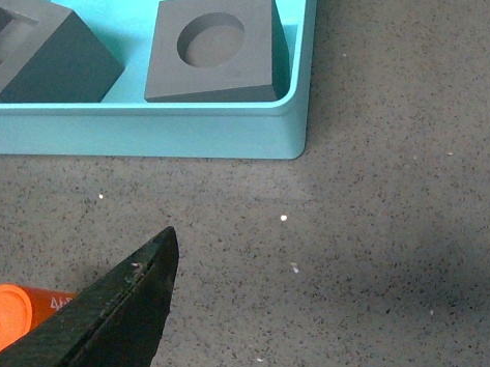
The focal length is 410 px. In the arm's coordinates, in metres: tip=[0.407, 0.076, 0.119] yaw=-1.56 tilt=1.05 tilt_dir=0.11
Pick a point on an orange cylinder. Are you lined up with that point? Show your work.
Orange cylinder: at (8, 311)
Going straight down, the gripper lands at: (363, 329)
Offset right in the picture ≈ -0.196 m
Offset up in the picture ≈ 0.000 m
Picture right, in the arm's axes = (cos(yaw), sin(yaw)) = (cos(-1.56), sin(-1.56)) = (0.011, -1.000)
Picture up, in the arm's axes = (-sin(yaw), cos(yaw)) = (1.000, 0.011)
Move = offset right × picture right + offset up × picture up = -0.196 × (0.011, -1.000) + 0.000 × (1.000, 0.011) = (-0.002, 0.196) m
Target = tip + move = (0.407, 0.076) + (-0.002, 0.196) = (0.405, 0.272) m
Length of the move = √((-0.002)² + 0.196²) = 0.196 m
Lined up (within 0.02 m)? 0.196 ≥ 0.02, so no
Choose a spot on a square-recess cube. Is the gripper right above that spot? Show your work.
Square-recess cube: at (36, 53)
Going straight down, the gripper lands at: (363, 329)
Offset right in the picture ≈ -0.235 m
Offset up in the picture ≈ 0.183 m
Picture right, in the arm's axes = (cos(yaw), sin(yaw)) = (cos(-1.56), sin(-1.56)) = (0.011, -1.000)
Picture up, in the arm's axes = (-sin(yaw), cos(yaw)) = (1.000, 0.011)
Move = offset right × picture right + offset up × picture up = -0.235 × (0.011, -1.000) + 0.183 × (1.000, 0.011) = (0.180, 0.237) m
Target = tip + move = (0.407, 0.076) + (0.180, 0.237) = (0.587, 0.313) m
Length of the move = √(0.180² + 0.237²) = 0.298 m
Lined up (within 0.02 m)? 0.298 ≥ 0.02, so no
